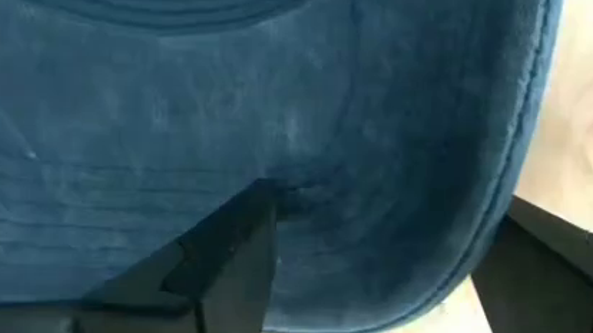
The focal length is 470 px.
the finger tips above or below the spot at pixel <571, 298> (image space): above
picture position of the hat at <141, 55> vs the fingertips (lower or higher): higher
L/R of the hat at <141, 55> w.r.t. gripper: left
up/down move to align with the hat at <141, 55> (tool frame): up by 31 millimeters
